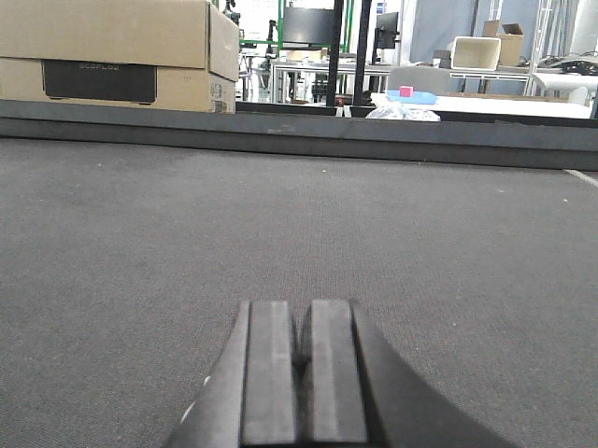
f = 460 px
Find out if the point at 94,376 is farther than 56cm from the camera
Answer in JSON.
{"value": false}
